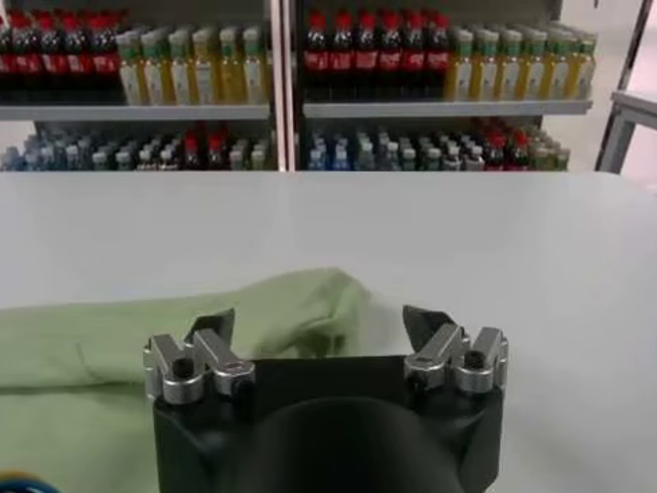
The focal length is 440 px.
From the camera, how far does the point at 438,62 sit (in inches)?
52.64

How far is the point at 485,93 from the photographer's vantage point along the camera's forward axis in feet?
4.509

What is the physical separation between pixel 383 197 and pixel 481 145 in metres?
1.128

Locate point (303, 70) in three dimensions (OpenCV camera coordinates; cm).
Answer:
(-7.5, -51.8, 130.5)

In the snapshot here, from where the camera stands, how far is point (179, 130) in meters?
1.606

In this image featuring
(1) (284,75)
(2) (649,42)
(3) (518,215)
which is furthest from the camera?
(2) (649,42)

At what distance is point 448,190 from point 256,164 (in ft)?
3.205

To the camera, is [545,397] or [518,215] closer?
[545,397]

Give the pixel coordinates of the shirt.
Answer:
[287, 302]

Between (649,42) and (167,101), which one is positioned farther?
(649,42)

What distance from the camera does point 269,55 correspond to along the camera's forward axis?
1275 mm

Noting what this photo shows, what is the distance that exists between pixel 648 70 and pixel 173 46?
204.7 cm

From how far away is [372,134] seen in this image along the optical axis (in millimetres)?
1580

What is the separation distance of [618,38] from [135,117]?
151.4 cm

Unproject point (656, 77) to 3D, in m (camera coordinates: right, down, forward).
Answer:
(1.515, -0.781, 2.032)

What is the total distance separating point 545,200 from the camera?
0.542 meters

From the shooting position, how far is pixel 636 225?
1.593 feet

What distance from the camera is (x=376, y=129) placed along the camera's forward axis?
1.613m
